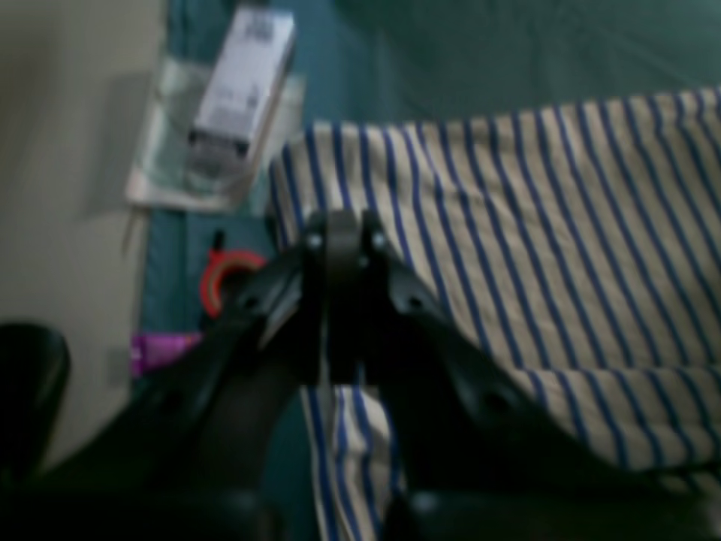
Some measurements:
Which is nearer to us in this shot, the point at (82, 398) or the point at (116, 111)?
the point at (82, 398)
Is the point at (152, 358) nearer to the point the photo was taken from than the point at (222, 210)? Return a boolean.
true
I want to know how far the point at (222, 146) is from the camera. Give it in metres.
0.281 m
